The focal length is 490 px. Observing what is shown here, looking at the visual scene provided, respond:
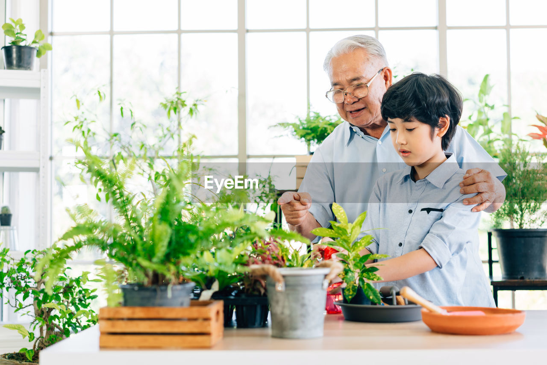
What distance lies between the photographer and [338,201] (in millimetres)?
2348

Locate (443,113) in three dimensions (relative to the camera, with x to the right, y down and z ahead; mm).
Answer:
(593, -241, 1720)

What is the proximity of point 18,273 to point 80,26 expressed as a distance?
209 centimetres

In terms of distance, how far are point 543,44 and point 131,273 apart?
378 cm

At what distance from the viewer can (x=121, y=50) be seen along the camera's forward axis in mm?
3709

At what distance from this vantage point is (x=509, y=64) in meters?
3.65

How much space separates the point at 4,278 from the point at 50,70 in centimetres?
184

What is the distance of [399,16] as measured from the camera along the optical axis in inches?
145

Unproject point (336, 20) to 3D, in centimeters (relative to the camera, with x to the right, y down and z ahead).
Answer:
(47, -121, 368)

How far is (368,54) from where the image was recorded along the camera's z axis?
7.01 feet

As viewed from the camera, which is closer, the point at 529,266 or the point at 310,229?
the point at 310,229

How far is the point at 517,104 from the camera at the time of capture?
361 cm

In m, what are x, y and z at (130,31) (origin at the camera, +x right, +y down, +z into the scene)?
(-1.07, -1.14, 3.71)

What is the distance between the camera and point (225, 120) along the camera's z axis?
3.65 meters

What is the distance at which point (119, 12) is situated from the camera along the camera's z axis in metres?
3.73

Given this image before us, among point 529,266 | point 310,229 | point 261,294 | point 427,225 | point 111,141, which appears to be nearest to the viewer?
point 261,294

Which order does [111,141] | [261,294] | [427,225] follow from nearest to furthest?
[261,294]
[427,225]
[111,141]

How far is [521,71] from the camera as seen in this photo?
3.65m

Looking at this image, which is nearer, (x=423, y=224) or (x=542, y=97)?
(x=423, y=224)

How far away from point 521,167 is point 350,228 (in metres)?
2.21

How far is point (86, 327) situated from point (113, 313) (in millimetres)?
1666

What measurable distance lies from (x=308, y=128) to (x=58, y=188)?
1.92 metres

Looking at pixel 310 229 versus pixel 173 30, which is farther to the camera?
pixel 173 30
